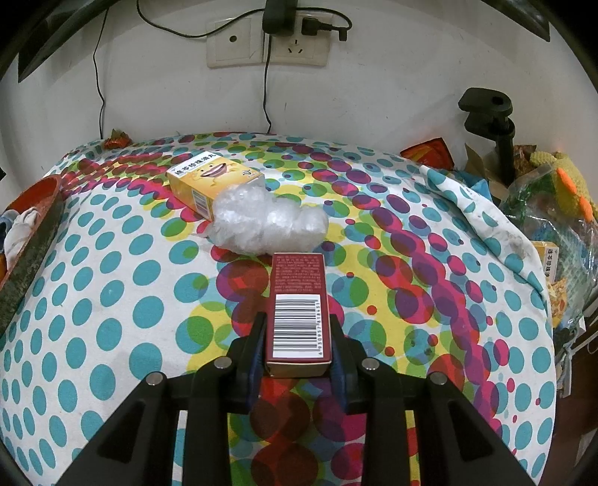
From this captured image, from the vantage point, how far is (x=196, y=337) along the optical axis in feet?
0.394

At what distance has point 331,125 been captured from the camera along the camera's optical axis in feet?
0.967

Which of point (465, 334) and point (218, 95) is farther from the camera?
point (218, 95)

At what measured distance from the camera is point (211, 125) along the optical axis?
31.1 centimetres

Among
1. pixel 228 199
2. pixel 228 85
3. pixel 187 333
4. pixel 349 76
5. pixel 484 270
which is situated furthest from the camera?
pixel 228 85

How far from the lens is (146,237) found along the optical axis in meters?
0.169

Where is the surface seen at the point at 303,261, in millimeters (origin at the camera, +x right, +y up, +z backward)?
(4, -2, -124)

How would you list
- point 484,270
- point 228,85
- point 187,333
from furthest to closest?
point 228,85, point 484,270, point 187,333

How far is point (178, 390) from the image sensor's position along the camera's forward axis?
0.063 m

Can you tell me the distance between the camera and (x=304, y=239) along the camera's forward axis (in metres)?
0.139

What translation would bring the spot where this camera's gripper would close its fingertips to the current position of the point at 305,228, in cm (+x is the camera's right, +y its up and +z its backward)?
(0.5, 5.4, -0.8)

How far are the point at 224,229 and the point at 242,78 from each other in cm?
26.8

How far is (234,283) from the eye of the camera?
14.7 centimetres

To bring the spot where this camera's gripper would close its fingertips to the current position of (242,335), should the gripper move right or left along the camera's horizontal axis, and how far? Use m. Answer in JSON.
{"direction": "left", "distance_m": 0.031}

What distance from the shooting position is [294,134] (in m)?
0.313

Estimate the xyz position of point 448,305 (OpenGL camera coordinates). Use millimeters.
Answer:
(115, -35, -142)

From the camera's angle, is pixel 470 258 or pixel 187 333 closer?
pixel 187 333

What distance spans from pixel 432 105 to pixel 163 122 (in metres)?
0.437

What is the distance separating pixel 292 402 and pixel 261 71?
1.195 ft

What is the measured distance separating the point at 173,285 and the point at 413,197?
25.0 cm

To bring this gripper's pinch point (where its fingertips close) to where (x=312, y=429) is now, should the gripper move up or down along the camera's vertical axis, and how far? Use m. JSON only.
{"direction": "down", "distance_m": 0.050}

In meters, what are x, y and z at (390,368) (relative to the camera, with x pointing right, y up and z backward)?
(0.034, -0.039, -0.069)

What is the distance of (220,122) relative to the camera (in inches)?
12.06

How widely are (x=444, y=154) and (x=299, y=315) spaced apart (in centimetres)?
34.3

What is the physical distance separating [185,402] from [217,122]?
37.2 centimetres

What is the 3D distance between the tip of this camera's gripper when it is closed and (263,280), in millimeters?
37

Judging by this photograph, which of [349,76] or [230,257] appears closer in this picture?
[230,257]
